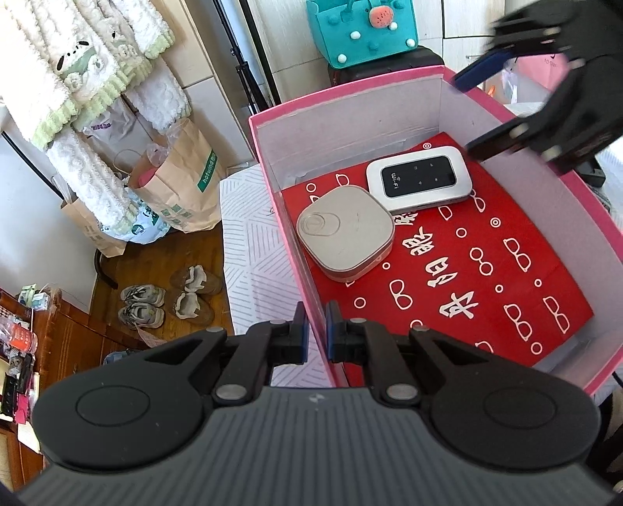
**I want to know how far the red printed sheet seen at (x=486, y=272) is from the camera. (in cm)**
21.1 centimeters

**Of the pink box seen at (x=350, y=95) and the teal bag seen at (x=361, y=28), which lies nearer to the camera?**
the pink box

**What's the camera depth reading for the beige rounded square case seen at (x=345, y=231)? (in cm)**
24.1 centimeters

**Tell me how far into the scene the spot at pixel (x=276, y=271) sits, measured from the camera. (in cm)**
25.2 centimeters

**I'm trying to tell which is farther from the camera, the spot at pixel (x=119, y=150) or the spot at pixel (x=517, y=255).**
the spot at pixel (x=119, y=150)

